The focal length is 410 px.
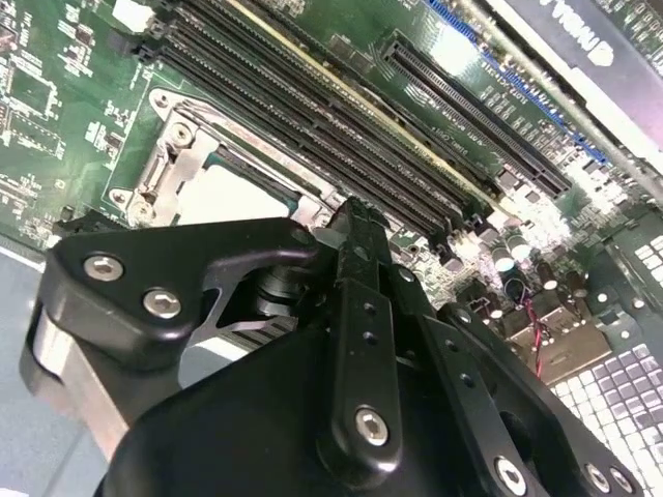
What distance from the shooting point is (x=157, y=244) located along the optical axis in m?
0.08

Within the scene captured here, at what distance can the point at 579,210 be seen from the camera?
0.573 feet

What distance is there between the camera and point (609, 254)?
181 millimetres

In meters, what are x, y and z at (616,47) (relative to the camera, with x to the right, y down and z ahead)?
(0.053, -0.037, 0.075)

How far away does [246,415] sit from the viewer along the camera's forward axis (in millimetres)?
63

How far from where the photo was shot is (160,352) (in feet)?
0.22

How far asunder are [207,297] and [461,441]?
5.9cm

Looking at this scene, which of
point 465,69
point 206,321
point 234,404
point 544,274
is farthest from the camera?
point 544,274

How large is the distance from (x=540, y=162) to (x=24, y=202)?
0.23 meters

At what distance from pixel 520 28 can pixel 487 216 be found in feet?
0.33

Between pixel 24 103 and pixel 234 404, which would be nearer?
pixel 234 404

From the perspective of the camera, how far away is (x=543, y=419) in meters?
0.09

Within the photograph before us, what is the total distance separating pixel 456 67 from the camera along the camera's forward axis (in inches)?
5.65

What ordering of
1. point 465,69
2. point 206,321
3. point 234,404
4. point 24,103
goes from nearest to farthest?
1. point 234,404
2. point 206,321
3. point 465,69
4. point 24,103

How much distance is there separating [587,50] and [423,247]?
125 mm

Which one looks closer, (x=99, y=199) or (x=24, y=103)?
(x=24, y=103)

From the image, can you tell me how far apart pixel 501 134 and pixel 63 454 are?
0.712 feet

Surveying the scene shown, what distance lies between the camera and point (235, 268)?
0.301 ft

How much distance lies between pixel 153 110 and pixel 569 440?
0.558 feet

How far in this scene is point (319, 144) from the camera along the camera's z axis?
0.539 ft

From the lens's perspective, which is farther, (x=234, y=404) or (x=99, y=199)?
(x=99, y=199)

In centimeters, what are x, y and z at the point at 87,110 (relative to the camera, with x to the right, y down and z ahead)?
(-9.8, -5.5, 16.4)

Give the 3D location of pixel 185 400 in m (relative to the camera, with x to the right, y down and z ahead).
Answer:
(-0.021, 0.023, 0.061)
